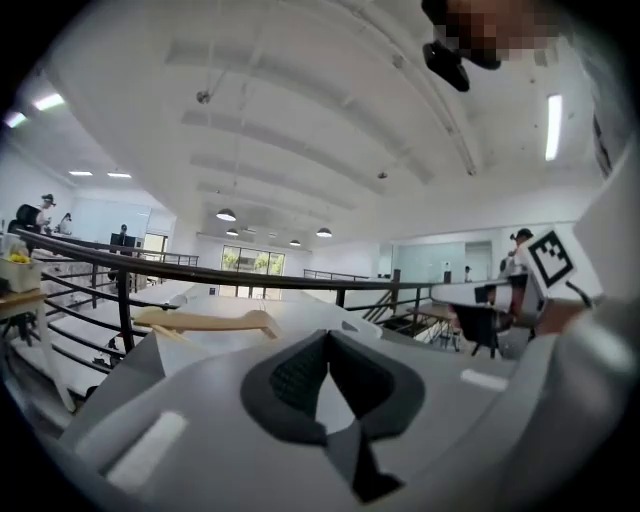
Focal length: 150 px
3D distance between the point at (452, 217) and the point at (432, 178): 113.2 cm
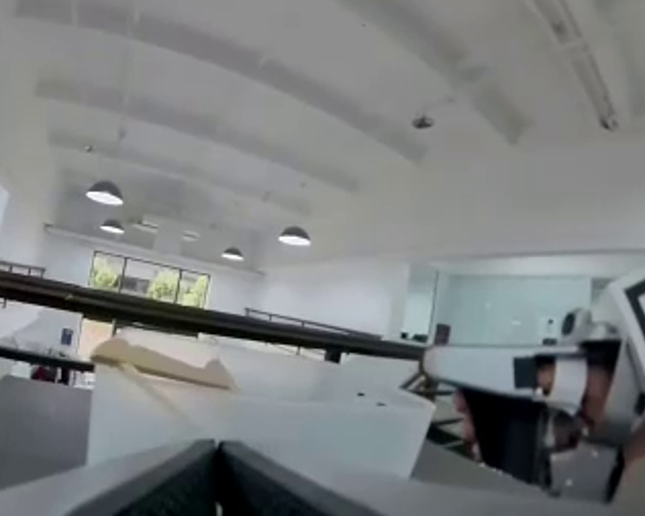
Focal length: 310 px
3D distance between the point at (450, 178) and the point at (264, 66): 304.6 cm
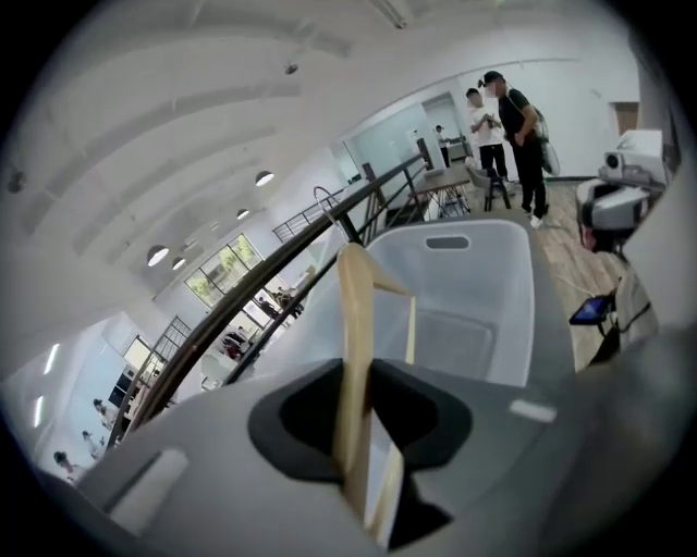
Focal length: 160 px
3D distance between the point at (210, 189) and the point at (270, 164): 208.4 cm
